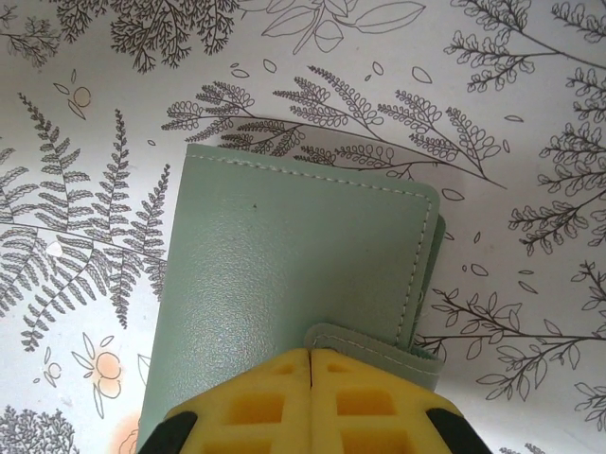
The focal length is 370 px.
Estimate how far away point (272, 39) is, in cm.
11.9
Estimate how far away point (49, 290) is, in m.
0.141
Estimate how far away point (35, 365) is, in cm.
14.3
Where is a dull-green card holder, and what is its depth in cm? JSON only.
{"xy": [294, 254], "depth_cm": 9.6}
